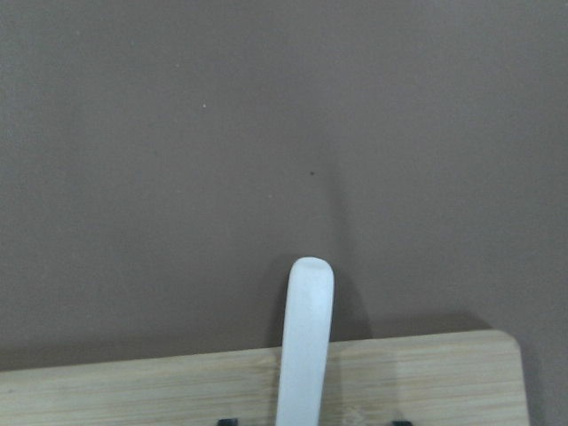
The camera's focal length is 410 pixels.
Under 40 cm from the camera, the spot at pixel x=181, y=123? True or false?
True.

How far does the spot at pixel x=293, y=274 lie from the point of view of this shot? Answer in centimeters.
I'd estimate 15.7 cm.

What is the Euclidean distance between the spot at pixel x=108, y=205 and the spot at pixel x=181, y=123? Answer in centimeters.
My estimate is 4.7 cm.

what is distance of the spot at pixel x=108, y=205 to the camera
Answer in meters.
The camera is 0.177 m from the spot at pixel x=108, y=205.

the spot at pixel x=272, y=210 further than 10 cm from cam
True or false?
True.

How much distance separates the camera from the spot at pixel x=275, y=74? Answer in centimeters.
I'd estimate 17.8 cm.

